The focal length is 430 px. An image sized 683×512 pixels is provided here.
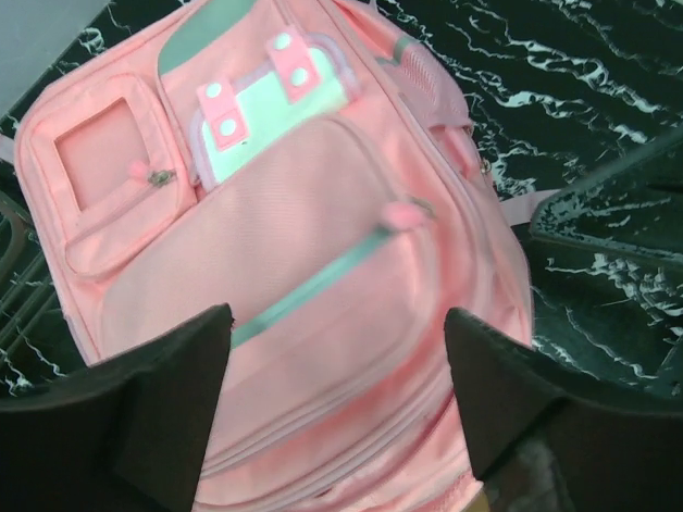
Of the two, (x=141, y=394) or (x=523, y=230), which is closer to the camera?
(x=141, y=394)

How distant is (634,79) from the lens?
41.3cm

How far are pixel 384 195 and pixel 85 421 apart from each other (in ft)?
0.63

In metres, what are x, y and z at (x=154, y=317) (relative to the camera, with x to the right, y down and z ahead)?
(-0.121, 0.040, 0.273)

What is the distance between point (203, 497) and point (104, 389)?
0.23 m

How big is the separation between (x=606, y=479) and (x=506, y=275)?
0.20 m

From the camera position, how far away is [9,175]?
1.519 feet

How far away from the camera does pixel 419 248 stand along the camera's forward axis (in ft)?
0.74

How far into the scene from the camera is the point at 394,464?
0.810 ft

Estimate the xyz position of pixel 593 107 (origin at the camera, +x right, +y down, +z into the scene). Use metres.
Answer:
(0.246, -0.146, 0.411)

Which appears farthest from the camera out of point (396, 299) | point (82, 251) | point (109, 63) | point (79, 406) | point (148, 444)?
point (109, 63)

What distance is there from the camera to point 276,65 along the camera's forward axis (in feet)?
0.94

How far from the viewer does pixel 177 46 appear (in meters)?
0.33

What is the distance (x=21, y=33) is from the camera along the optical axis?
0.46m

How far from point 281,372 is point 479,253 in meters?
0.13

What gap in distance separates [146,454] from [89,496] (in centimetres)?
1.6

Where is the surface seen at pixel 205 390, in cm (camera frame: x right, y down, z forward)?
(-3.9, 3.8, 12.0)

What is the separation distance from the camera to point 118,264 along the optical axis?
305 mm

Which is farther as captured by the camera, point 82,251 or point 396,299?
point 82,251

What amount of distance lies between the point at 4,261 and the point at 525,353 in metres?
0.52

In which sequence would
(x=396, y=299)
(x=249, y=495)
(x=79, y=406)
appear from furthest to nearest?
1. (x=249, y=495)
2. (x=396, y=299)
3. (x=79, y=406)

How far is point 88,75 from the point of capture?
0.36 m

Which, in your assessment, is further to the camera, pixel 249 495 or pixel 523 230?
pixel 523 230
